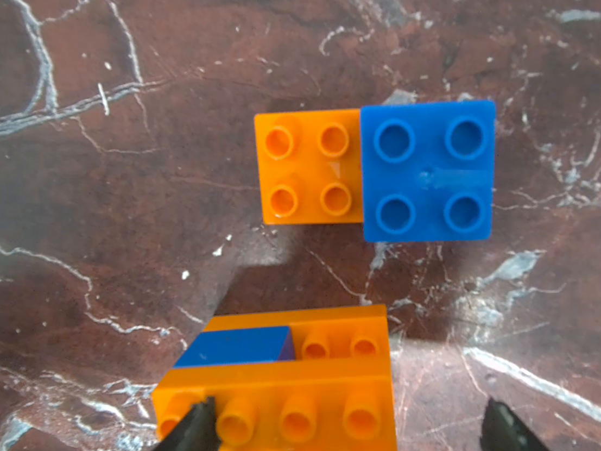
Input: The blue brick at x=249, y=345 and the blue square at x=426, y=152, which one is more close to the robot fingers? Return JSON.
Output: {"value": "blue brick"}
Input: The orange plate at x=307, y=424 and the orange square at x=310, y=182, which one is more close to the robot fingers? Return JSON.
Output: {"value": "orange plate"}
